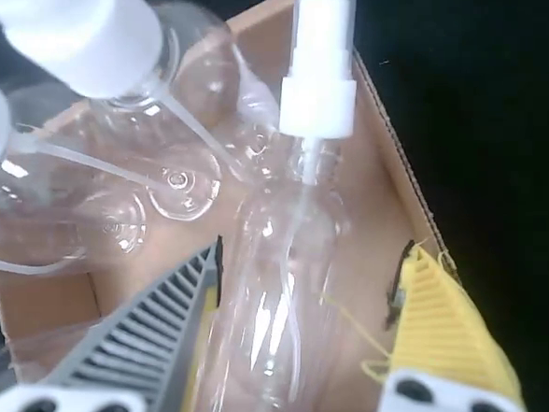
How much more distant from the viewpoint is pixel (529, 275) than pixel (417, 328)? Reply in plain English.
Subtracting the depth of pixel (417, 328) from that of pixel (529, 275) gives 61 mm.
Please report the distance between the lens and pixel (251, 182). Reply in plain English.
The camera sees pixel (251, 182) at a depth of 187 mm.
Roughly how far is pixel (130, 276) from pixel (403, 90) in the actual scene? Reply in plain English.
Measured in 3D, the distance from pixel (130, 276) to pixel (403, 90) is 153 mm.
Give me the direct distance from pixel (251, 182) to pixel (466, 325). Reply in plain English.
In the real scene, pixel (251, 182) and pixel (466, 325) are separated by 114 mm, point to point.
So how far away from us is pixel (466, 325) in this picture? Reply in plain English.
The distance between the camera and pixel (466, 325) comes out to 91 mm.
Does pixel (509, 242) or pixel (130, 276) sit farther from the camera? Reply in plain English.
Of pixel (509, 242) and pixel (130, 276), the one sitting further away is pixel (130, 276).
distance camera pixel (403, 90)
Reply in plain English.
The distance between the lens and pixel (403, 90) is 177 mm.
